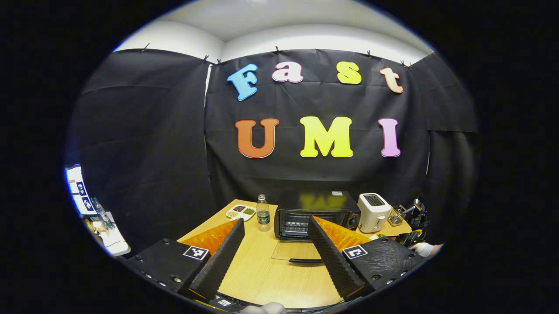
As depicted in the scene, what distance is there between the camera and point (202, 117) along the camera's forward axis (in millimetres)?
852

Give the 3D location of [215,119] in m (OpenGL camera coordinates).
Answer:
(-0.445, 0.334, -0.890)

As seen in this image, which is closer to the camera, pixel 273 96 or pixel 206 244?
pixel 206 244

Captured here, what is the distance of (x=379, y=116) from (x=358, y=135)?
24.7cm

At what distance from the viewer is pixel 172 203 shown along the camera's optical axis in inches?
25.82

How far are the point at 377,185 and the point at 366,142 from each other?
1.122 ft

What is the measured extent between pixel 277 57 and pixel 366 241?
1251 millimetres

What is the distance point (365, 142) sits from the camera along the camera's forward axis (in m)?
0.77

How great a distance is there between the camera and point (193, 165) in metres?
0.82

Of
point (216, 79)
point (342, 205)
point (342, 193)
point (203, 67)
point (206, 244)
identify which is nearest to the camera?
point (206, 244)

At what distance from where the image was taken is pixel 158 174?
583 mm

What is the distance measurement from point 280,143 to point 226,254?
0.84 meters

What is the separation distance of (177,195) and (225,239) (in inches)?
34.37

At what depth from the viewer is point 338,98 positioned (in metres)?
0.80

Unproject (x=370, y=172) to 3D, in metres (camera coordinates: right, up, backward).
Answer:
(0.608, -0.091, -0.769)

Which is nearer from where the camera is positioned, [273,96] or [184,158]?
[184,158]

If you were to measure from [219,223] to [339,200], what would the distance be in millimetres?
588

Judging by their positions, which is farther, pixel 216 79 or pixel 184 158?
pixel 216 79

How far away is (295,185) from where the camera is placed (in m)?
0.88

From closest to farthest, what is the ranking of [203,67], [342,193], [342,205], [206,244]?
[206,244] < [342,205] < [342,193] < [203,67]

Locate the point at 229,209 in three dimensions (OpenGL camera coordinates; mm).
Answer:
(-295, -334, -754)

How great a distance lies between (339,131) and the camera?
32.33 inches

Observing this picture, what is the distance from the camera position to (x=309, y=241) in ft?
1.57
